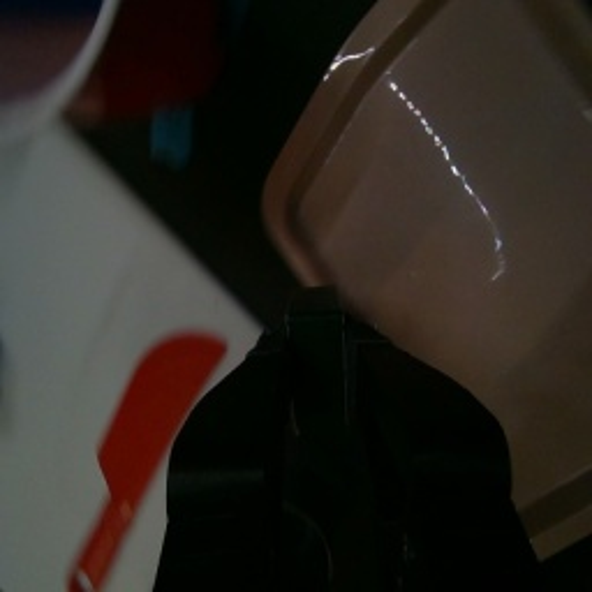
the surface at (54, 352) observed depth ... 0.250 m
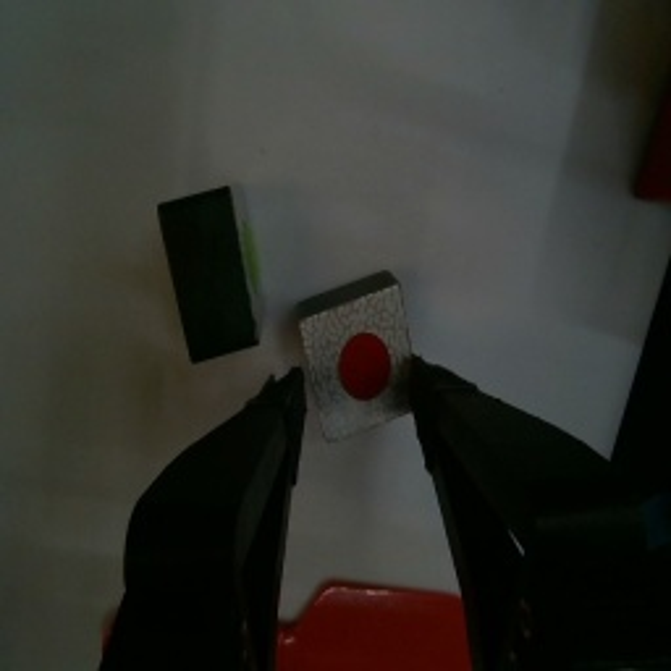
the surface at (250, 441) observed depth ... 0.094 m
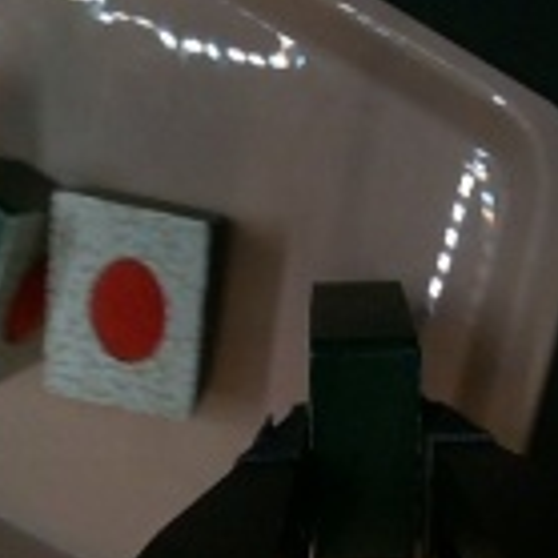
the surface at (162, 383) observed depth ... 0.175 m
